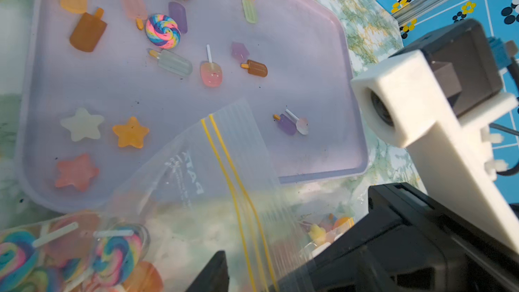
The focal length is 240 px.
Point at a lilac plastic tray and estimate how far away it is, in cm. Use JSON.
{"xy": [113, 81], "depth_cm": 18.1}
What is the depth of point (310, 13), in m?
0.395
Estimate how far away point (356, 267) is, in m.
0.085
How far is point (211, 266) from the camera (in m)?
0.085
